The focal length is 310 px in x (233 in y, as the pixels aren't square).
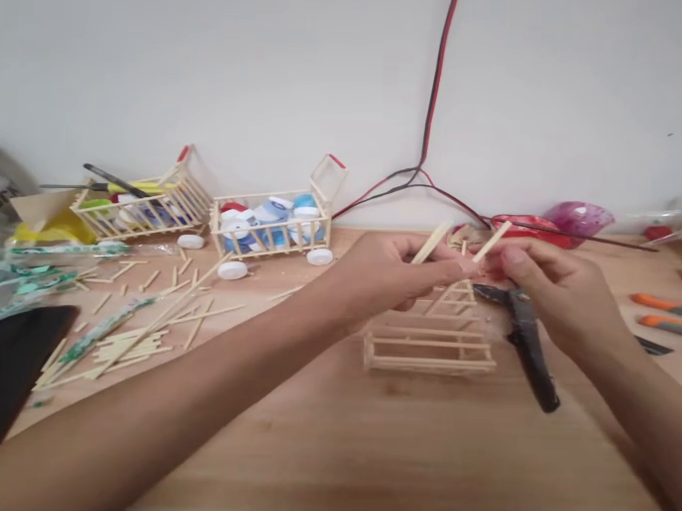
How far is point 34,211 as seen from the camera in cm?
36.7

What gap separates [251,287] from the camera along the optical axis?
0.386 metres

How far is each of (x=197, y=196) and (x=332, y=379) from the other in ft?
1.058

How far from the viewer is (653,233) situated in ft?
1.485

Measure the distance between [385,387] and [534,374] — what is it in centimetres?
13.3

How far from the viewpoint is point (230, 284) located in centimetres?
38.7

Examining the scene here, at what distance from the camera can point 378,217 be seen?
49.7cm

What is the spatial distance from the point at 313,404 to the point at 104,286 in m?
0.302

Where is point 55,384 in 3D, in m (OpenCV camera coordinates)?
(-0.242, 0.144, 0.294)

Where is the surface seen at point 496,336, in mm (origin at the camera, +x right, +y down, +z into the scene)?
(161, 109, 334)

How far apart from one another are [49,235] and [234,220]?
22.7 centimetres

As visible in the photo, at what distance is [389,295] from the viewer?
0.195m

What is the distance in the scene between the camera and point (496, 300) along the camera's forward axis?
36.2 centimetres

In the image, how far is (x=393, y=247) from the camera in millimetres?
217

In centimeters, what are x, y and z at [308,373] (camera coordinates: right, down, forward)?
(-2.9, 14.0, 30.3)

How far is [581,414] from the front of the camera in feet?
0.901
